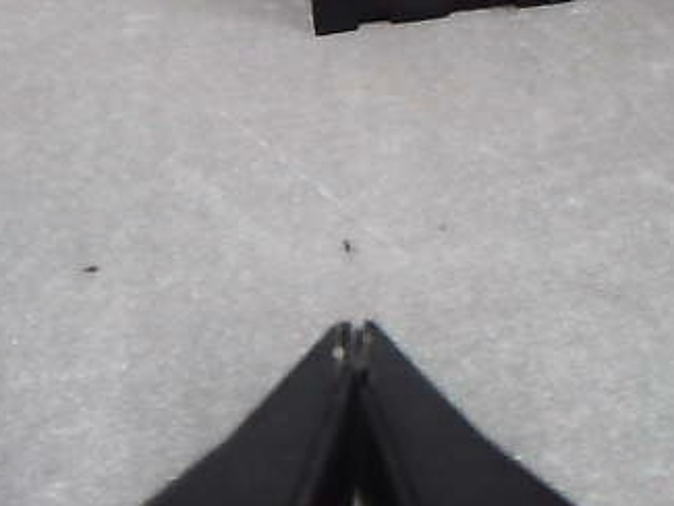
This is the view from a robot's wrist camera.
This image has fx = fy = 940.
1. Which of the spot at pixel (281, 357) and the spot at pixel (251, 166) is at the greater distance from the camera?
the spot at pixel (251, 166)
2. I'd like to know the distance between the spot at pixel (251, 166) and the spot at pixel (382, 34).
approx. 8.5 centimetres
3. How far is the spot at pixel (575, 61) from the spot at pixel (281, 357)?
approx. 15.8 centimetres
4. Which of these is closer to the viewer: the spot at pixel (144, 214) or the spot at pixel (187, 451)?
the spot at pixel (187, 451)
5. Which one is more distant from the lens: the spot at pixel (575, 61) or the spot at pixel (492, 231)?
the spot at pixel (575, 61)
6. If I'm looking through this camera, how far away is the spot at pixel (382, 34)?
approx. 34.5 centimetres
